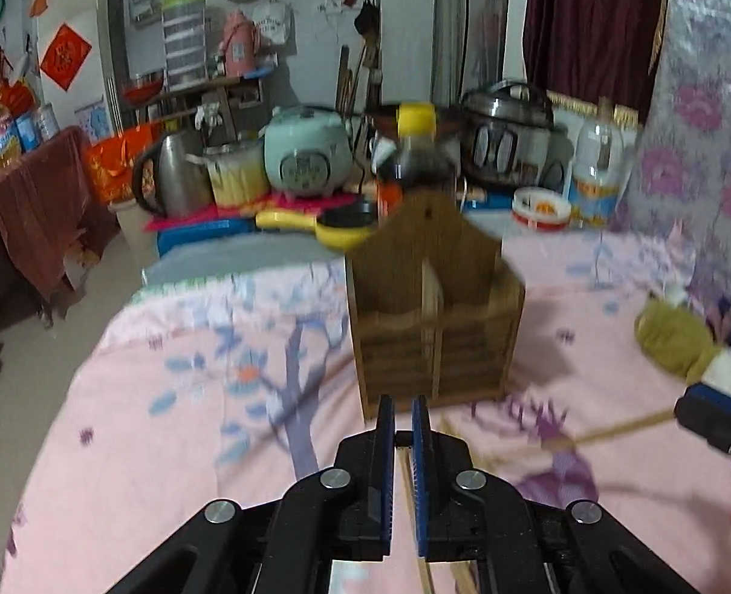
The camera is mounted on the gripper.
Please report how much more distance separates the camera from point [253, 92] than from point [659, 479]. In m, please. 1.506 metres.
At what distance from the camera does the yellow-capped bottle appear, in m? 0.305 metres.
camera distance: point [119, 167] less than the mint rice cooker? Nope.
What's the camera's distance to point [121, 504], in m? 0.255 metres.
